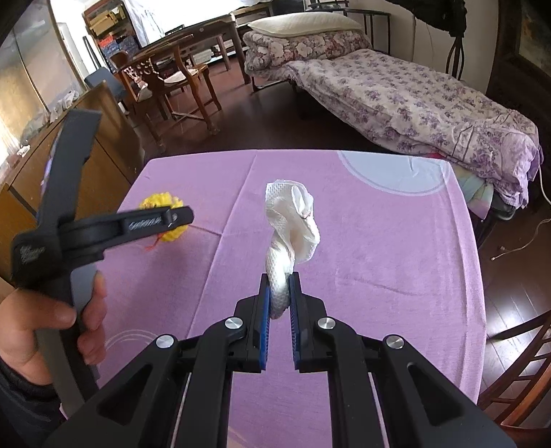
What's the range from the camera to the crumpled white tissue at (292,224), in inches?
5.0 inches

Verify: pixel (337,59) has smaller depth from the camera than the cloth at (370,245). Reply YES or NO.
NO

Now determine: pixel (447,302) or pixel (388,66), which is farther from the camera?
Pixel (388,66)

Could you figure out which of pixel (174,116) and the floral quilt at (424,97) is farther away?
Pixel (174,116)

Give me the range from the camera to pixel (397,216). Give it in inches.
7.6 inches

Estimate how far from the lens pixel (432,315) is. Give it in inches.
5.3 inches

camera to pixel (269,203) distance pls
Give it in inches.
5.2 inches

